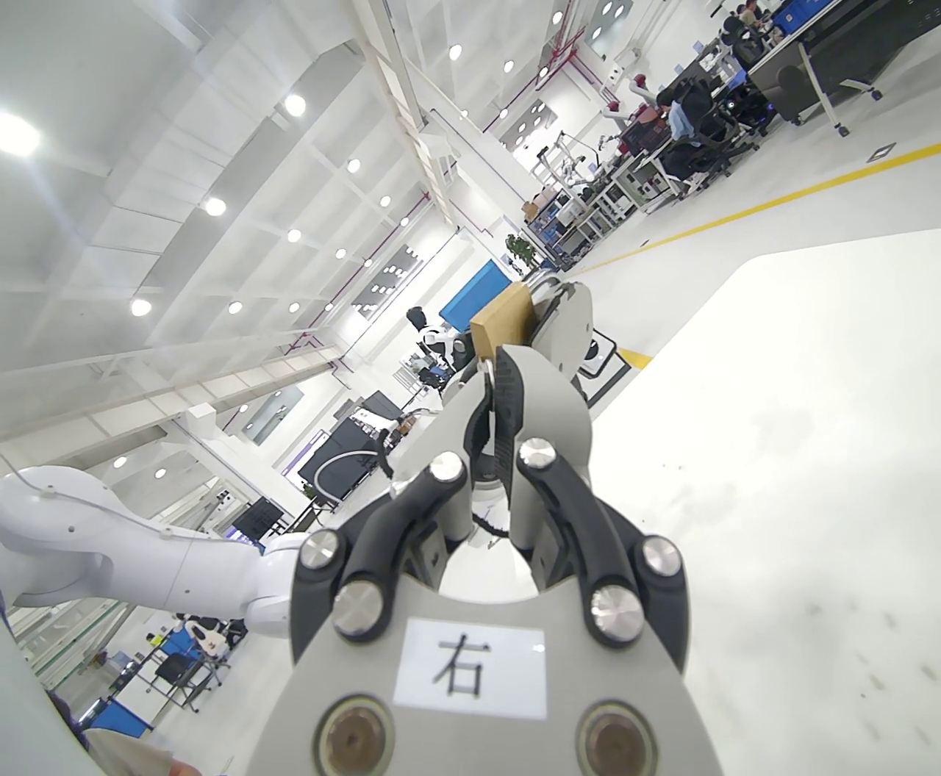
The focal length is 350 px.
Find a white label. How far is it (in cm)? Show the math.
Pixel: (456, 666)
Edge pixels: (399, 662), (545, 676)
Size in the image = √((545 − 399)² + (676 − 662)²) = 147 px
True size ≈ 2.2 cm
Distance from the camera = focal length × true size / size in the image = 350 × 2.2 / 147 = 5.2 cm
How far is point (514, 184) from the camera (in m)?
4.796
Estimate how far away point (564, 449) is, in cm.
9.6
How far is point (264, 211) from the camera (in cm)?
391.7
